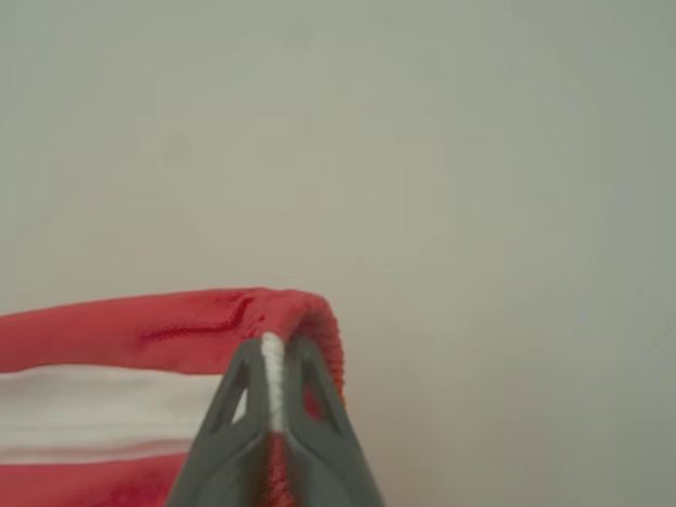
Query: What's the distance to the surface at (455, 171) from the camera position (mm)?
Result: 229
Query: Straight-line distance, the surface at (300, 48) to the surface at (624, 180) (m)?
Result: 0.166
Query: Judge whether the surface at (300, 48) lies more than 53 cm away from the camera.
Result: no
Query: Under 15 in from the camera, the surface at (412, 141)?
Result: yes
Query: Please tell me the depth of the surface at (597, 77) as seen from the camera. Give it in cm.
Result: 20.8
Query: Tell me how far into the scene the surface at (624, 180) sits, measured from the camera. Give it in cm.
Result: 21.1
